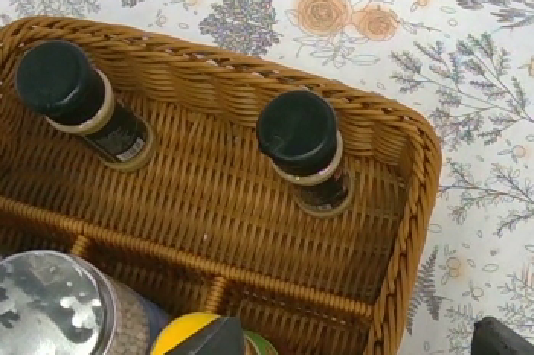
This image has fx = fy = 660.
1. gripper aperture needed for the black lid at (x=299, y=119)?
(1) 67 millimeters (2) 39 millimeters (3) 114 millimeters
(2)
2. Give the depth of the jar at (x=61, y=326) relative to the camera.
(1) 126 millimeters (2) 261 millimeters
(2)
